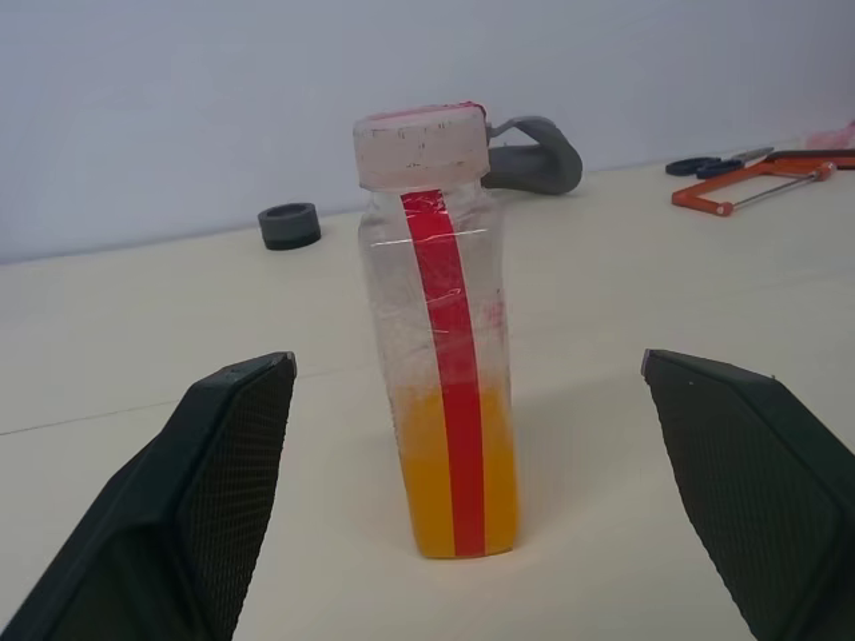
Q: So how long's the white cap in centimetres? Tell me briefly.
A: close to 4 cm
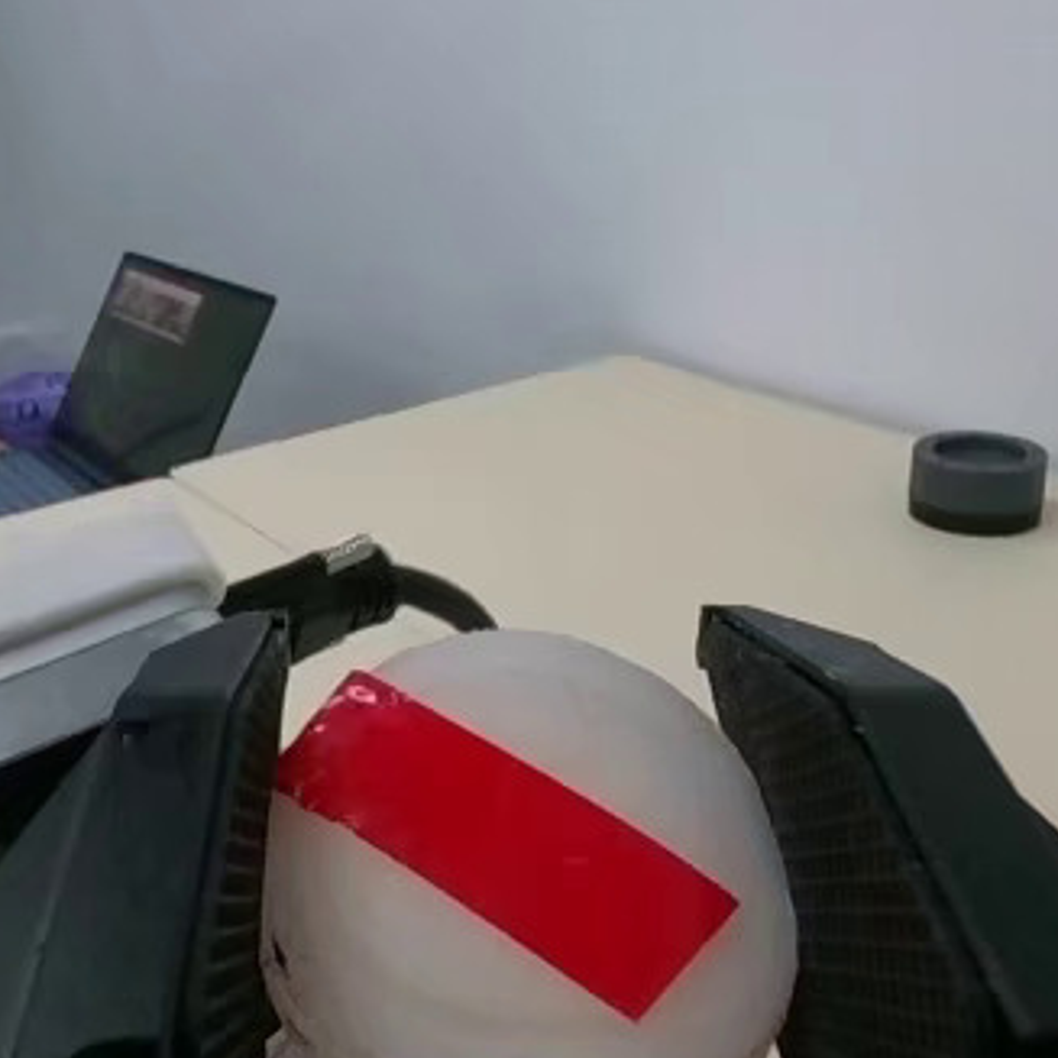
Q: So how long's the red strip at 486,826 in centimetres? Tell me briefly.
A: close to 3 cm
